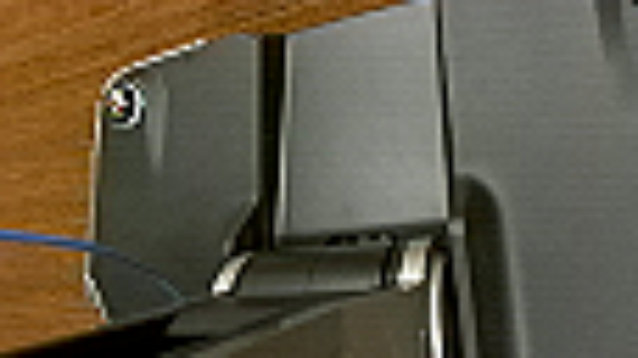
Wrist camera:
Quick one: depth of the brown wooden floor at <25, 8> in centimetres?
107.6 centimetres.

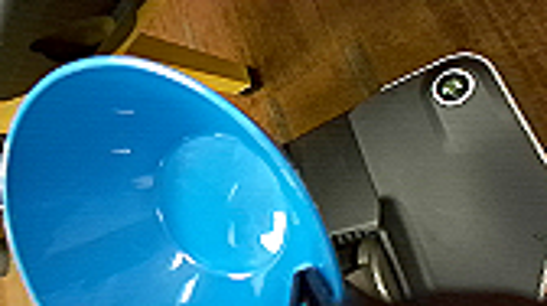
Quick one: depth of the glossy bright blue bowl at <154, 196> in centimetres?
18.7 centimetres.

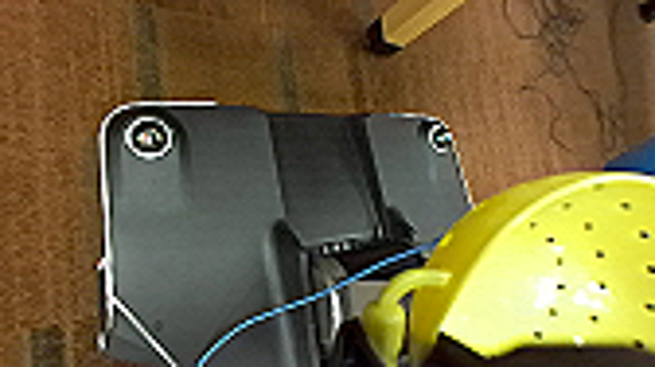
Quick one: depth of the yellow bowl at <555, 275> in centimetres?
15.2 centimetres.

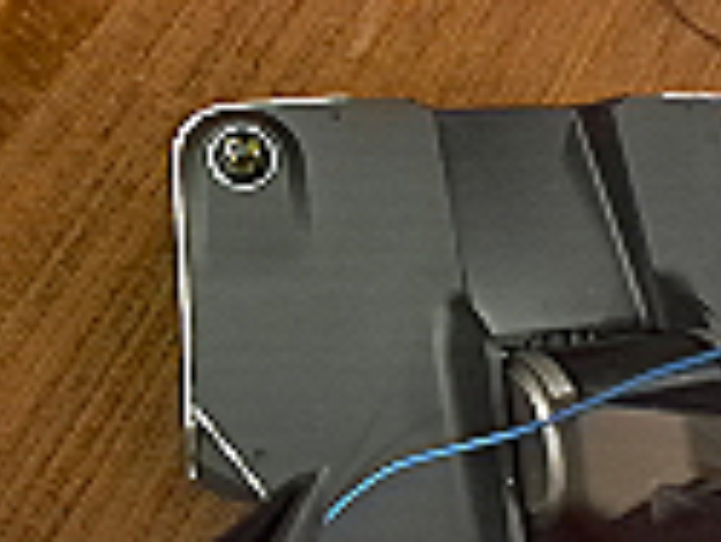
Quick one: depth of the point at <320, 320> in centimetres?
42.1 centimetres.

